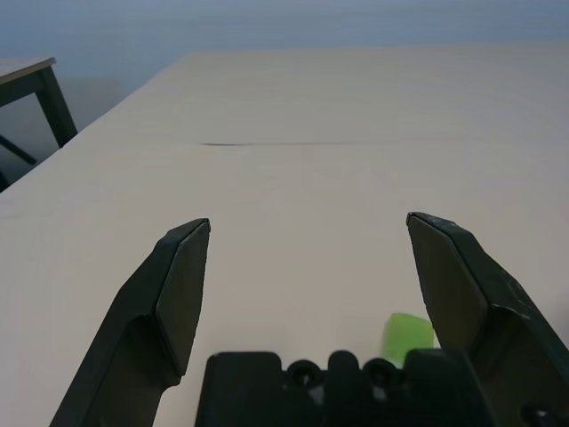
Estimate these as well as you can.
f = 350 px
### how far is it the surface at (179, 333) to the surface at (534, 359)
That's roughly 7.8 centimeters.

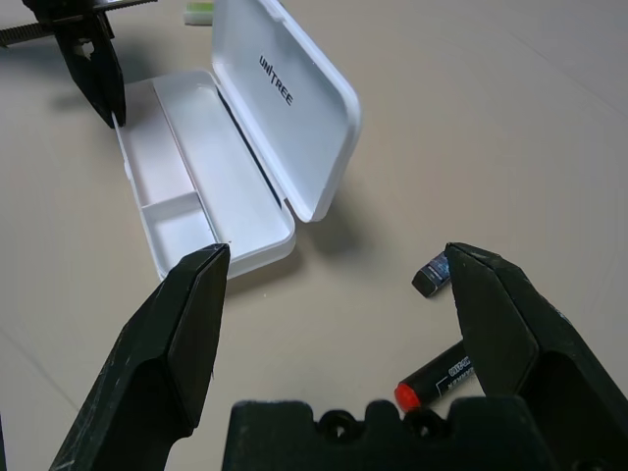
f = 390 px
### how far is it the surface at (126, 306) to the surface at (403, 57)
That's roughly 34.5 centimeters.

